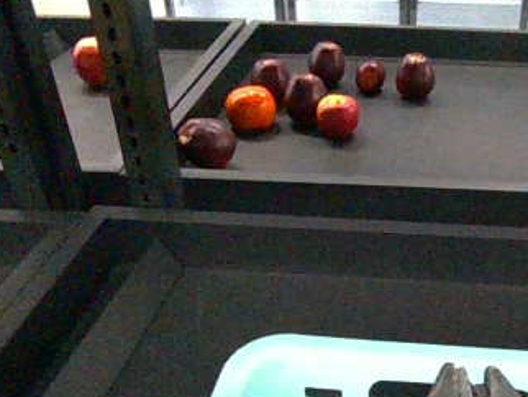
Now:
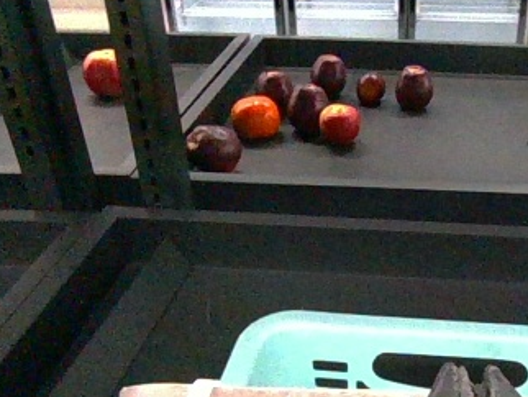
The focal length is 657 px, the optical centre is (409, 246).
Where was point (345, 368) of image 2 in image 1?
[339, 395]
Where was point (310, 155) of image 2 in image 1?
[308, 147]
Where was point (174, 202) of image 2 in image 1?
[164, 201]
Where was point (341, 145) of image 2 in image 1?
[340, 137]
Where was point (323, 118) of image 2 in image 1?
[321, 110]
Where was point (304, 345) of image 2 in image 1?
[296, 372]
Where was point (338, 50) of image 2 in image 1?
[337, 36]
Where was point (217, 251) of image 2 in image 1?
[209, 253]
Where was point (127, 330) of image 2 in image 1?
[114, 339]
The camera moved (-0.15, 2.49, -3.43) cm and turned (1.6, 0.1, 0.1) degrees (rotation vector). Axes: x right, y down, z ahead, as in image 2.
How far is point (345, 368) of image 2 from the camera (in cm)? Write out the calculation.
In image 1: (339, 395)
Lens distortion: small
Corrected for the turn = (339, 395) rotated by (-1.6, -0.1, -0.1) degrees = (338, 415)
Parallax in y = 415 - 368 = 47 px
Pixels from centre = 415 - 246 = 169 px
Depth = (focal length * move down - pixels from centre * move ahead) / parallax = (657 * 2.49 - 169 * (-3.43)) / 47 = (1635.93 - (-579.67)) / 47 = 2215.6 / 47 = 47.1 cm
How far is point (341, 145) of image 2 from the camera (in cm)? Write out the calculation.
In image 1: (340, 137)
Lens distortion: small
Corrected for the turn = (340, 137) rotated by (-1.6, -0.1, -0.1) degrees = (339, 156)
Parallax in y = 156 - 145 = 11 px
Pixels from centre = 156 - 246 = -90 px
Depth = (focal length * move down - pixels from centre * move ahead) / parallax = (657 * 2.49 - (-90) * (-3.43)) / 11 = (1635.93 - 308.7) / 11 = 1327.23 / 11 = 120.7 cm
